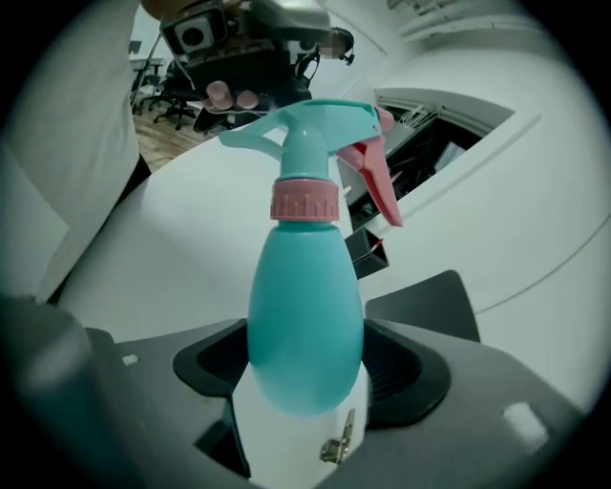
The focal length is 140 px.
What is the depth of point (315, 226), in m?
0.075
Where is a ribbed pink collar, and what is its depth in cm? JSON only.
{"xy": [304, 201], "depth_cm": 6.9}
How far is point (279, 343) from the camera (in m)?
0.068
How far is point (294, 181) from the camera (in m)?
0.069
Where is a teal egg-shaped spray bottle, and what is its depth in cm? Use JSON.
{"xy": [306, 314], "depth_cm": 6.7}
